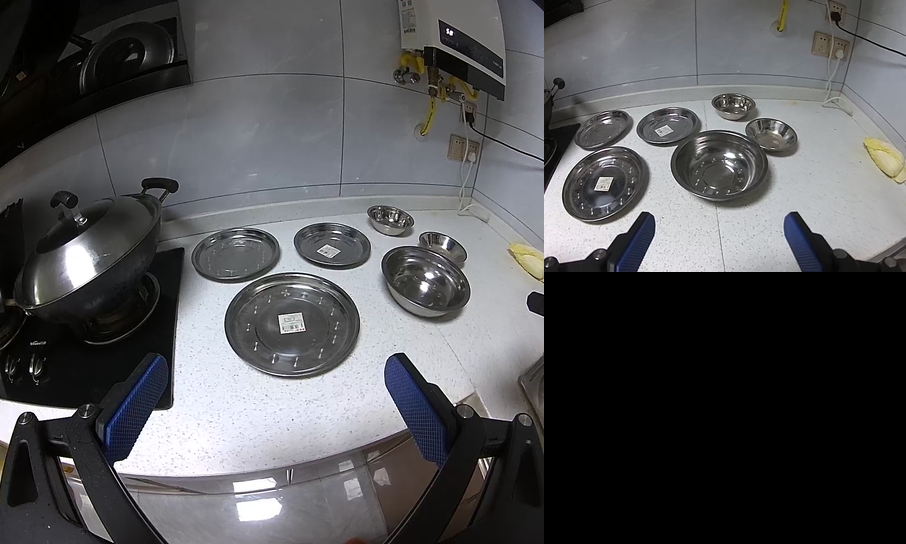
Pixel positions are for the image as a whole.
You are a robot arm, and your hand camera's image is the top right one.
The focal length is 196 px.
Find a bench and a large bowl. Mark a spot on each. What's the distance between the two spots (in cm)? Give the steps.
Bench: pixel (754, 226), depth ≈ 32.4 cm
Large bowl: pixel (719, 165), depth ≈ 42.8 cm
Difference across the image ≈ 12.1 cm
Depth difference = 42.8 - 32.4 = 10.4 cm
Straight-line distance = √(difference across the image² + depth difference²) = √(12.1² + 10.4²) = 16.0 cm
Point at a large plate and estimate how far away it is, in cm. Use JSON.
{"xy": [605, 184], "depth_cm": 37.9}
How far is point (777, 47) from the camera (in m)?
0.547
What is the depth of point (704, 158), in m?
0.431
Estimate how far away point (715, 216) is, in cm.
33.8
